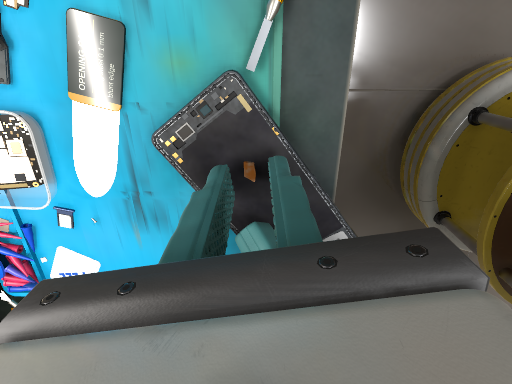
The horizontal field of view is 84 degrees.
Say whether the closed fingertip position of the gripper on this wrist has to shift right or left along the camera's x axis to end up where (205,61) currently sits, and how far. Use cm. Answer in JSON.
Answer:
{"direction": "left", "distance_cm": 2.8}

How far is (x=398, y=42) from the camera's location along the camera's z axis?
833mm

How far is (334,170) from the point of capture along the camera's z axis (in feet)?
0.678

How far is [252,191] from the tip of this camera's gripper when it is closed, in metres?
0.020

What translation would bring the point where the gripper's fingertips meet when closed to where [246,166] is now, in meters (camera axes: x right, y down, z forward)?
(-0.003, -0.008, 0.007)

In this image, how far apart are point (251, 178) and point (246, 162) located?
1.2 cm

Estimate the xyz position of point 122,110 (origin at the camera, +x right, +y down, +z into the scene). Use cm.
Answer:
(-8.8, -5.4, 18.8)

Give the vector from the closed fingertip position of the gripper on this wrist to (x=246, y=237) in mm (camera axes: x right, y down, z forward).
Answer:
(-3, 41, 9)

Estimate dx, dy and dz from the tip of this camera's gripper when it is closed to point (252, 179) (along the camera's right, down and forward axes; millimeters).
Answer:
(1, 1, 11)

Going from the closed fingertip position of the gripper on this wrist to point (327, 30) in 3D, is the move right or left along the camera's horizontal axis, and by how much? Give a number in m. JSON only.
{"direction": "right", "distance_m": 0.046}

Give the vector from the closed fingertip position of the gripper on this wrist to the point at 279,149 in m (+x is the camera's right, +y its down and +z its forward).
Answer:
(0.019, -0.019, 0.004)

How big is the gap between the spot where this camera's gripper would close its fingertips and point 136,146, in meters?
0.084

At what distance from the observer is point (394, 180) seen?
102.1cm

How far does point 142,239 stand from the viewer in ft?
0.761

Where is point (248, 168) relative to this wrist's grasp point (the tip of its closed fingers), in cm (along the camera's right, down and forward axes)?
(-0.2, -0.7, 0.8)

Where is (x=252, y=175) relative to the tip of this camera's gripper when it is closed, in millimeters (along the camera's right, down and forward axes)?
(1, -2, 10)

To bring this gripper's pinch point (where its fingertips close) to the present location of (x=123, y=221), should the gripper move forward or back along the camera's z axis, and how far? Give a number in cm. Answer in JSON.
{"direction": "forward", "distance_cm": 3.9}

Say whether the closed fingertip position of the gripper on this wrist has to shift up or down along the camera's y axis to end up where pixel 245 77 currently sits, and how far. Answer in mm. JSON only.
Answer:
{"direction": "up", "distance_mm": 63}
